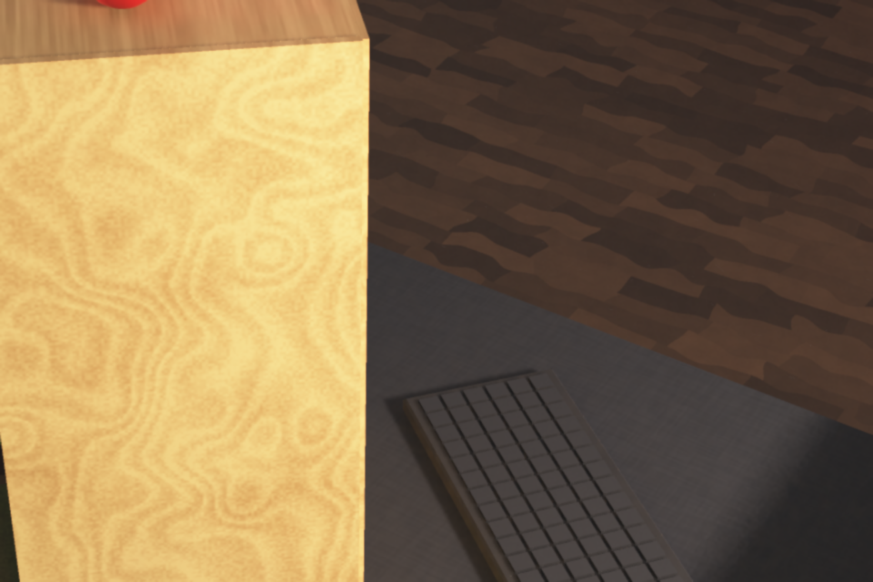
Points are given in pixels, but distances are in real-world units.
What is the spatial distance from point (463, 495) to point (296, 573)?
274mm

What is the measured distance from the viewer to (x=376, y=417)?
154.2 cm

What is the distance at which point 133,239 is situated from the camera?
1031 mm

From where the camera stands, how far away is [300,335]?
1090mm

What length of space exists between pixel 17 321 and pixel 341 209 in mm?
187

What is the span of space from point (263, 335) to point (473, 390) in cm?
48.2

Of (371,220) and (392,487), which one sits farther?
(371,220)

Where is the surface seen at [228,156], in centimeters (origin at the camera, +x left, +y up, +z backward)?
(11.0, 7.1, -101.2)

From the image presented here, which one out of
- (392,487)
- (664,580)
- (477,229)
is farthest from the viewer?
(477,229)

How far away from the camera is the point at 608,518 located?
1427 mm

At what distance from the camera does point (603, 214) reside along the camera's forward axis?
352.0 cm

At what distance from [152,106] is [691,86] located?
118.89 inches

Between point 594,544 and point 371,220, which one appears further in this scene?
point 371,220

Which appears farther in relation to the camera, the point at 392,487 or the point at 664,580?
the point at 392,487

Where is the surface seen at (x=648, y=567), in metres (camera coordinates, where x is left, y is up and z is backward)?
(-0.154, -0.200, -1.390)

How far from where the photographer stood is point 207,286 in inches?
41.66

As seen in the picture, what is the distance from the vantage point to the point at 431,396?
1.544 m

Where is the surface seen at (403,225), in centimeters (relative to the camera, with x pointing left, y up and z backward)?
(6.0, 11.9, -347.1)

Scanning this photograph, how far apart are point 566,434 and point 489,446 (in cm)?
6.2

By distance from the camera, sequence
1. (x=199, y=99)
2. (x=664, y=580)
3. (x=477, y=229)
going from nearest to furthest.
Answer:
(x=199, y=99) → (x=664, y=580) → (x=477, y=229)

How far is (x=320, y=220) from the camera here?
1.047m

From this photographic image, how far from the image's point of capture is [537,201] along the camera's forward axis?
11.640 ft

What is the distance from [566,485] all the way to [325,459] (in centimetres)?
35.6
